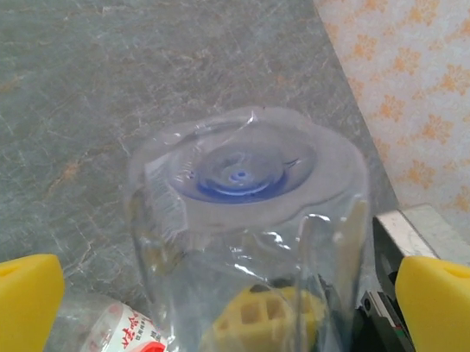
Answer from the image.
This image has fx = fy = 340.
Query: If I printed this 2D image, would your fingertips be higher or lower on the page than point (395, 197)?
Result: lower
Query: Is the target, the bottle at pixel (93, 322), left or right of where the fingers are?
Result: left
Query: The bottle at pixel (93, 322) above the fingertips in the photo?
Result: no
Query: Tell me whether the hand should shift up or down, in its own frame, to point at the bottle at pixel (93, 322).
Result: down
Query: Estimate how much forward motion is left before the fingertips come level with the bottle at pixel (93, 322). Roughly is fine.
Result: about 0.10m
